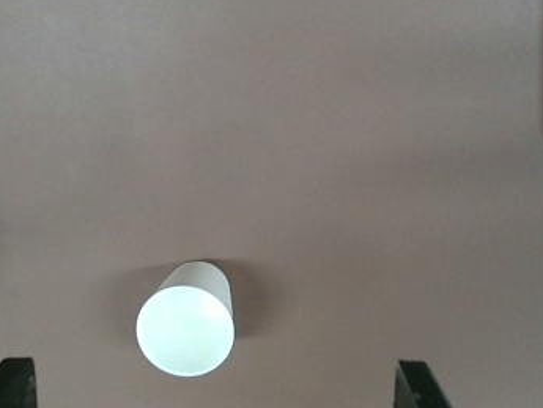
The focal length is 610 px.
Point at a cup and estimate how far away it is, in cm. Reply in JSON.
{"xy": [184, 320], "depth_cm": 47.2}
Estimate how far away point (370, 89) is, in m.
0.515
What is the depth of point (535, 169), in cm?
52.3
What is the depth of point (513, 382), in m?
0.564
